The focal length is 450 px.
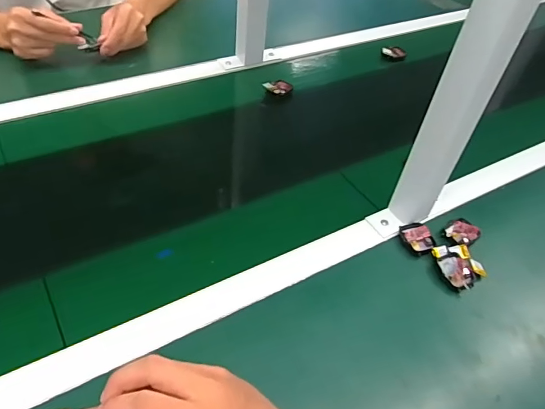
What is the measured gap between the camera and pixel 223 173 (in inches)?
39.49

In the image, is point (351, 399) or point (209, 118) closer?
point (351, 399)

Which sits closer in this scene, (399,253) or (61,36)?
(399,253)

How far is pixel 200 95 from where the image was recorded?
884mm

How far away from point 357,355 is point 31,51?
2.227 ft

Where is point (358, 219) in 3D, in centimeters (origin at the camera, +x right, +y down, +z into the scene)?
(11.1, 2.0, 57.5)

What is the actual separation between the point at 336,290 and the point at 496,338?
6.97 inches

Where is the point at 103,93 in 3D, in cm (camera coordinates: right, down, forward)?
(-28.7, -18.8, 75.5)

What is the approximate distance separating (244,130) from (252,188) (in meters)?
0.18

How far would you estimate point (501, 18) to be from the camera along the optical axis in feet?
1.24

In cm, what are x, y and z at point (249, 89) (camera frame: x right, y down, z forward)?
(-4.5, -22.6, 87.4)

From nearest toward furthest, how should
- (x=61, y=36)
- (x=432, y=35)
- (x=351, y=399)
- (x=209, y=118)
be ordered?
(x=351, y=399), (x=61, y=36), (x=432, y=35), (x=209, y=118)

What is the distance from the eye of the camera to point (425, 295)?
0.51 meters

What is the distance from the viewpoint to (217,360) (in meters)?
0.44

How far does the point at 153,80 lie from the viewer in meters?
0.78

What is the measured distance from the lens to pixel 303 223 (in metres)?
0.55

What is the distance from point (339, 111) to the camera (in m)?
0.98

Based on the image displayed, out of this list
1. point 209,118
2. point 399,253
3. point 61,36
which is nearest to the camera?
point 399,253

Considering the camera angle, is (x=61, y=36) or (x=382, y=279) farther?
(x=61, y=36)

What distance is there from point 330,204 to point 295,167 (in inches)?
19.98

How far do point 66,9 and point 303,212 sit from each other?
763 mm

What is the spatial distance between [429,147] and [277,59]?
42.7 cm

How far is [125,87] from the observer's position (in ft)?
2.52
